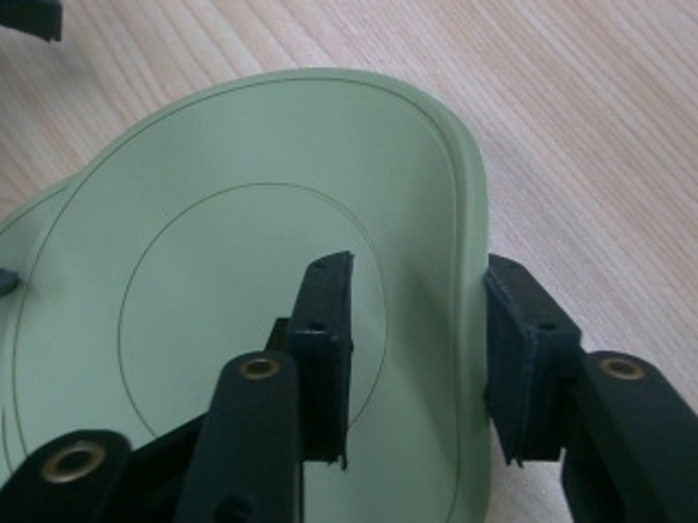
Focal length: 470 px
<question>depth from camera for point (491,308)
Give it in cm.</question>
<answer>About 9.2 centimetres</answer>
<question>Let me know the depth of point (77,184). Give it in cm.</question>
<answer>About 15.4 centimetres</answer>
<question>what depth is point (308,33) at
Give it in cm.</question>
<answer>About 17.7 centimetres</answer>
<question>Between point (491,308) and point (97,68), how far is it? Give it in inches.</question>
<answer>About 7.1 inches</answer>
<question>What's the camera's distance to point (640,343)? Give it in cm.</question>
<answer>About 13.4 centimetres</answer>
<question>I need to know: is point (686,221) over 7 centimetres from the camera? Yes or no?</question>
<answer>Yes</answer>
